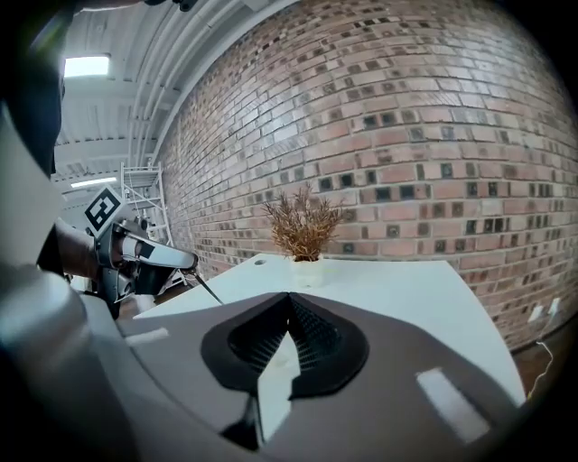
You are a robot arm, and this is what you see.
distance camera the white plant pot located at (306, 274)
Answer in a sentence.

The camera is 35.2 cm from the white plant pot located at (306, 274).

